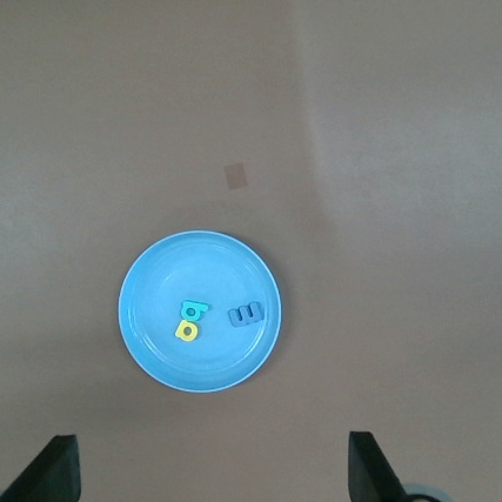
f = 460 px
Q1. Quick check: fingertips to the blue plate at (200, 312), along the approach axis, how far?
(A) 85.3 cm
(B) 39.8 cm
(C) 18.6 cm
A1. (B) 39.8 cm

Q2. Quick one: lateral offset from the jaws to the blue plate at (200, 312)?
(A) left: 4.5 cm
(B) right: 4.5 cm
A2. (A) left: 4.5 cm

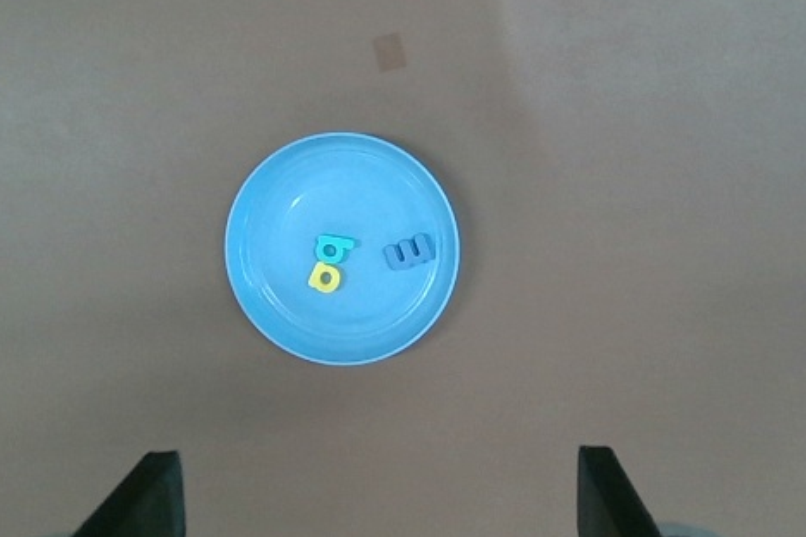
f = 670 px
Q3. Quick check: fingertips to the blue plate at (341, 234), along the approach axis, how far?
(A) 41.5 cm
(B) 28.9 cm
(C) 20.2 cm
A3. (A) 41.5 cm

Q4. Quick one: lateral offset from the jaws to the blue plate at (341, 234)?
(A) right: 6.3 cm
(B) left: 6.3 cm
A4. (B) left: 6.3 cm

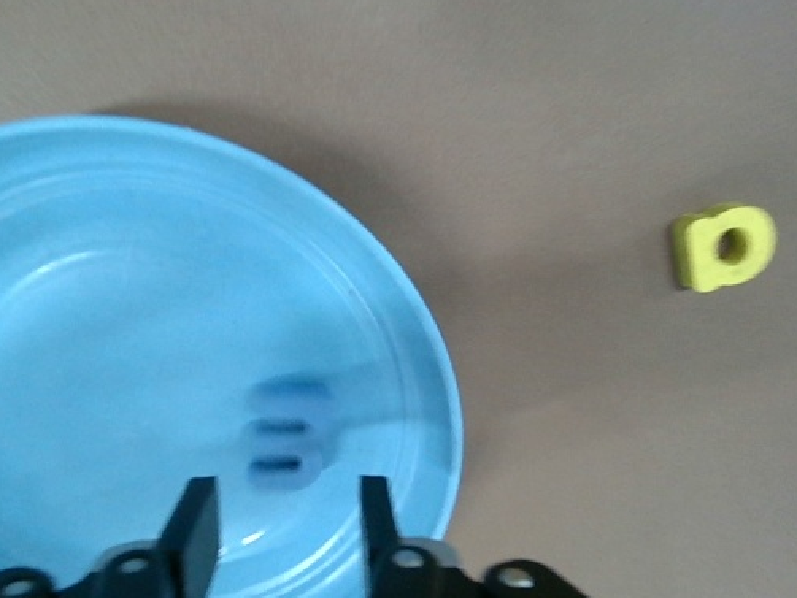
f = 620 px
Q5. Quick check: fingertips to the blue plate at (88, 311), along the approach axis, how far?
(A) 7.9 cm
(B) 4.4 cm
(C) 2.5 cm
(D) 14.1 cm
A5. (C) 2.5 cm

Q6. Quick one: lateral offset from the jaws to the blue plate at (88, 311)?
(A) left: 6.2 cm
(B) right: 6.2 cm
A6. (A) left: 6.2 cm

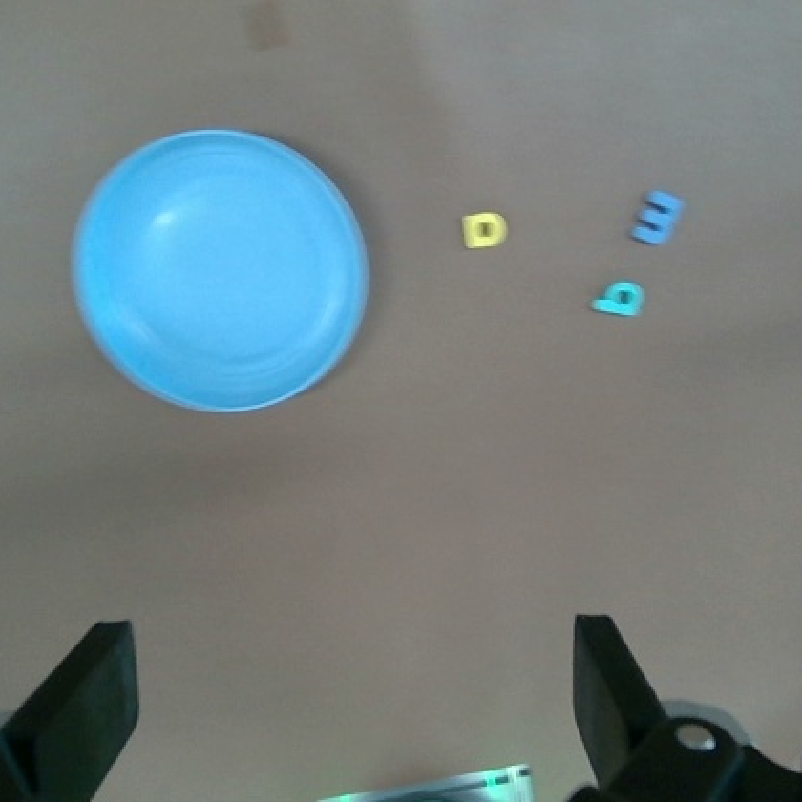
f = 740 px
Q7. Quick check: fingertips to the blue plate at (222, 268), along the approach axis, how far?
(A) 4.7 cm
(B) 9.4 cm
(C) 18.8 cm
(D) 37.7 cm
A7. (D) 37.7 cm

Q8. Quick one: lateral offset from the jaws to the blue plate at (222, 268)?
(A) left: 12.2 cm
(B) right: 12.2 cm
A8. (A) left: 12.2 cm

